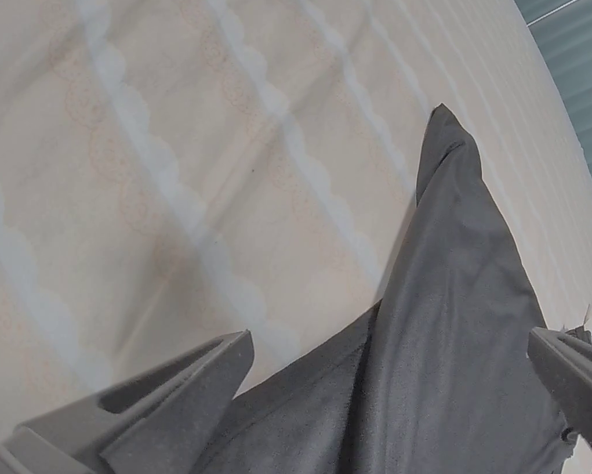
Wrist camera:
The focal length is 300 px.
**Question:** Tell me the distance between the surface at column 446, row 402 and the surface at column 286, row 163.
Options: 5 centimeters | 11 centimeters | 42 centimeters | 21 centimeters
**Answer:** 21 centimeters

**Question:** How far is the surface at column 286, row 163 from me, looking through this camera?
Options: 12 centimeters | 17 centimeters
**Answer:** 17 centimeters

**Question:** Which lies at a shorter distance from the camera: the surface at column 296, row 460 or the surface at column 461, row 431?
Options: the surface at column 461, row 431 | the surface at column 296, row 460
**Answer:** the surface at column 296, row 460

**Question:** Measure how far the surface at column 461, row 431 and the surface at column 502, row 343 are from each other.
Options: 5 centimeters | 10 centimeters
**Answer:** 10 centimeters

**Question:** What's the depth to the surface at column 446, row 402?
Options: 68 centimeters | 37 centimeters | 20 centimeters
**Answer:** 20 centimeters

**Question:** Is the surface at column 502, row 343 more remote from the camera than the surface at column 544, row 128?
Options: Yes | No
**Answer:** No

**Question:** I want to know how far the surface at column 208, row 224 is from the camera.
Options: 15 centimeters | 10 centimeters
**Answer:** 15 centimeters

